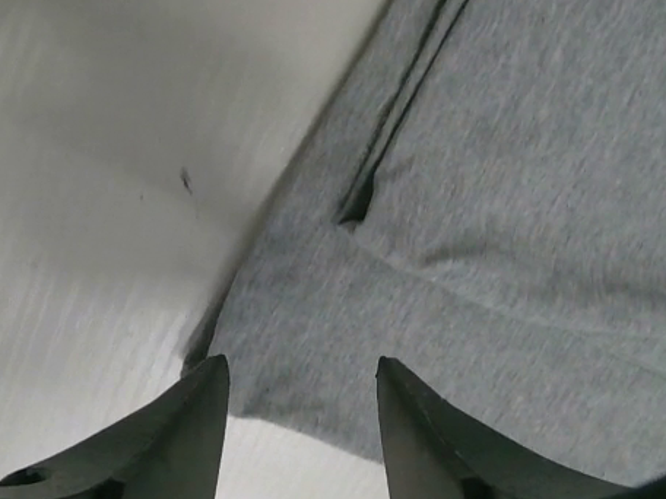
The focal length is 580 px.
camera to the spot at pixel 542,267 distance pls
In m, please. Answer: 0.193 m
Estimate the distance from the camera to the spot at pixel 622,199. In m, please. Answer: 0.191 m
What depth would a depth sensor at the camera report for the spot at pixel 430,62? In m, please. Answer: 0.163 m
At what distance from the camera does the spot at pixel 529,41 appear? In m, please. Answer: 0.168 m
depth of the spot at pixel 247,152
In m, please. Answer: 0.160 m
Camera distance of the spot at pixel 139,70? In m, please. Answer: 0.147 m
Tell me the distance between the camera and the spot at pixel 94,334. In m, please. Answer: 0.167 m
